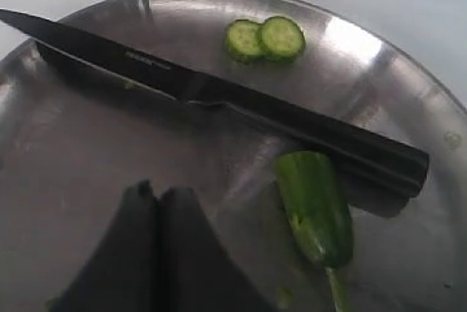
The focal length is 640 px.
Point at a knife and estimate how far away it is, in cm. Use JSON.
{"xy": [376, 157], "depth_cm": 28.6}
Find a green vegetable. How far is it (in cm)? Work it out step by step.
Position in the image: (244, 47)
Opposite edges: (225, 40), (258, 40)
Apparent span = 258 − 225 = 33 px
Real span ≈ 1.8 cm
Distance = focal length × real span / apparent span = 640 × 1.8 / 33 = 34.9 cm
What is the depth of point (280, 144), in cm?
31.4
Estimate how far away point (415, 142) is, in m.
0.31
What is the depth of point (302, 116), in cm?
30.1
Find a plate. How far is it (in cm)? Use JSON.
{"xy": [39, 154], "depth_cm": 31.2}
